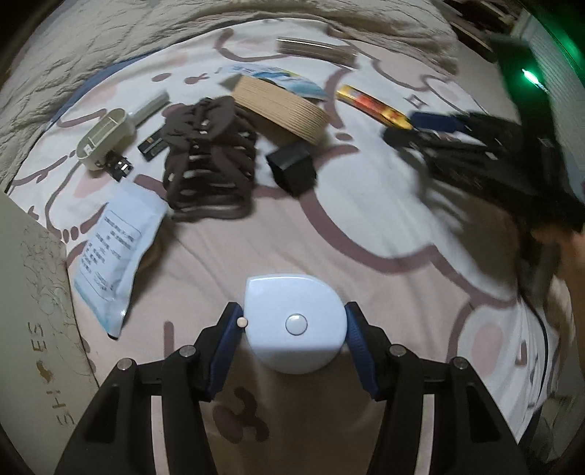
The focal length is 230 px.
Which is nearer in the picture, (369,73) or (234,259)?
(234,259)

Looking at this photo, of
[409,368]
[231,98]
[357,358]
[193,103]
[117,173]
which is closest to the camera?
[409,368]

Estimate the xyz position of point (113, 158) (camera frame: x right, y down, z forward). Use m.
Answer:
(-0.156, -0.082, 0.140)

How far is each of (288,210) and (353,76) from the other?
20.2cm

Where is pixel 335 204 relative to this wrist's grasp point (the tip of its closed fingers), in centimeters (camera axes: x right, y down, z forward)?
(2.9, -6.4, 0.9)

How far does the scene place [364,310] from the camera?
119 millimetres

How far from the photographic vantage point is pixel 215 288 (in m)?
0.120

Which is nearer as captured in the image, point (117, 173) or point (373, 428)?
point (373, 428)

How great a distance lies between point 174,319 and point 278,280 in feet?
0.215

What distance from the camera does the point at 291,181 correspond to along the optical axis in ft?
0.427

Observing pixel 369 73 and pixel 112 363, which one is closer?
pixel 112 363

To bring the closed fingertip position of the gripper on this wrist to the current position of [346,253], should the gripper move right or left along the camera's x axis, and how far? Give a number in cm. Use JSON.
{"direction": "right", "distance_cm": 3.3}

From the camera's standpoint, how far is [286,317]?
10.4 centimetres

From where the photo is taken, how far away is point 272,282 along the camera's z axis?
0.108m

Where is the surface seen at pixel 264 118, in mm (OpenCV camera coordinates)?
(-20, -101, 151)

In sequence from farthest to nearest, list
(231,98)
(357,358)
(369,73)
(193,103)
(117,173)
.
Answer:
(369,73), (193,103), (117,173), (231,98), (357,358)

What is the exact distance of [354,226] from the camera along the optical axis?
0.135 m

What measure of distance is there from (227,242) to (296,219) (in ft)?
0.141

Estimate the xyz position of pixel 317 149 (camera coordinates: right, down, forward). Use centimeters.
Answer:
(2.0, -7.5, 15.2)

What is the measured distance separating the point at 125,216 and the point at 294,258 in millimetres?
115

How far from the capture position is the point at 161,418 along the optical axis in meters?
0.091

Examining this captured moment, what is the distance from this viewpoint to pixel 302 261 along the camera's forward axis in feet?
0.417

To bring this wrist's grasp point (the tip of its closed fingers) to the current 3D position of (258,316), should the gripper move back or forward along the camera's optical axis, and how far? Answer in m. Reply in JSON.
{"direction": "back", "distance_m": 0.028}

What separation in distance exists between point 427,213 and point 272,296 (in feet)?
0.410

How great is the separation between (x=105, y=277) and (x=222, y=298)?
3.06 inches

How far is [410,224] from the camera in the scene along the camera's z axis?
0.137 meters

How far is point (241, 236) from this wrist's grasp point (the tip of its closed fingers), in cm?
5.2
